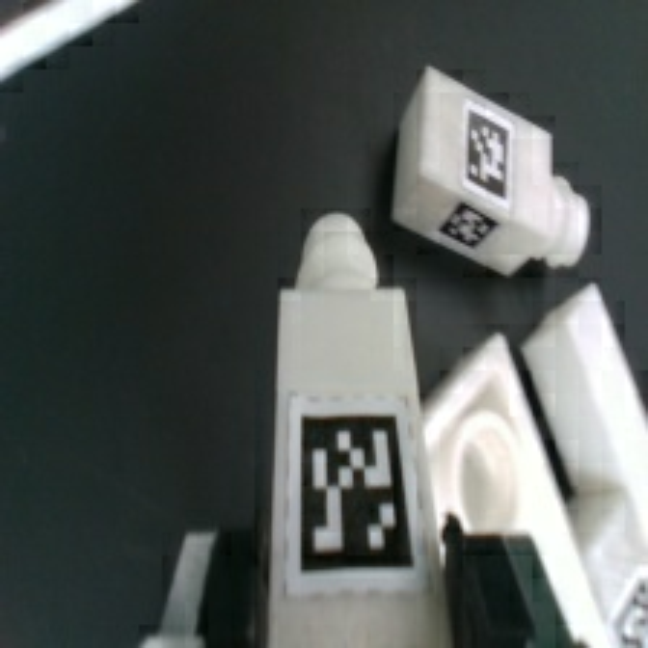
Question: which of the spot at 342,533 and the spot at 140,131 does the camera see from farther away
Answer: The spot at 140,131.

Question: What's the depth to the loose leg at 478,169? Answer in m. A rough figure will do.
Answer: 0.20 meters.

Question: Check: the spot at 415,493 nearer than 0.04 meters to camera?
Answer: No.

